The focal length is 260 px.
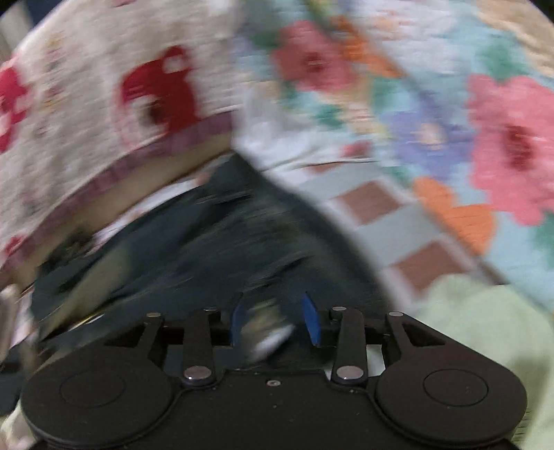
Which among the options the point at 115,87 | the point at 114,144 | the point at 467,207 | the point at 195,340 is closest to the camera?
the point at 195,340

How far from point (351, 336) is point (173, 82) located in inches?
20.95

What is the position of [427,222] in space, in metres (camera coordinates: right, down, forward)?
(0.180, -0.022, 0.265)

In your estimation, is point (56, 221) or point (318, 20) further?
point (56, 221)

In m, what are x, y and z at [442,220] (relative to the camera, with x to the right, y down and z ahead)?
(0.174, -0.021, 0.226)

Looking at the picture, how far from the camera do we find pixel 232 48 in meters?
0.373

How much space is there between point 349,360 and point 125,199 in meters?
0.638

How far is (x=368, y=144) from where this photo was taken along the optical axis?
33.6 centimetres

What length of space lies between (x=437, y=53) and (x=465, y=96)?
0.060 meters

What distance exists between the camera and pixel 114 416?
36 mm

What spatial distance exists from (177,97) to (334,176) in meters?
0.347

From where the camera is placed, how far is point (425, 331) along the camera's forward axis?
0.240 feet

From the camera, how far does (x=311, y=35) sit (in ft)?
1.111

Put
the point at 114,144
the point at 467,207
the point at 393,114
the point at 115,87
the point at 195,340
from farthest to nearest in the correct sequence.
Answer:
the point at 114,144 > the point at 115,87 > the point at 393,114 > the point at 467,207 > the point at 195,340

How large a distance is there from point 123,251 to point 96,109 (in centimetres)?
32.4

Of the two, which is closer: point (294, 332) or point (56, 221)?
point (294, 332)

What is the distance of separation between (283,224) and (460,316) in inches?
8.60

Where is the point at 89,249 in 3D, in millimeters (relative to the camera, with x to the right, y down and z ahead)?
(-448, 21, 510)

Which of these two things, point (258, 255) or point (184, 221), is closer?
point (258, 255)

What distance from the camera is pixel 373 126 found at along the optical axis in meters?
0.345

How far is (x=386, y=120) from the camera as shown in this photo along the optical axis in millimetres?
318

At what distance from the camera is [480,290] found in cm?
18.6

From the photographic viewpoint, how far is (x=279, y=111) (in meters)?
0.442
